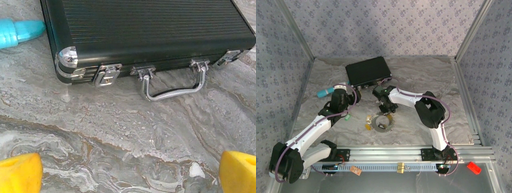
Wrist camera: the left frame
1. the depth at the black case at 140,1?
The camera is 28.3 cm from the black case at 140,1.
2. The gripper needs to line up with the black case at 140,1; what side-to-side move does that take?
For the black case at 140,1: 1.4 cm right.
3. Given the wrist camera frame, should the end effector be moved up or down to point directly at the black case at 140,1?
Up, in its own frame.
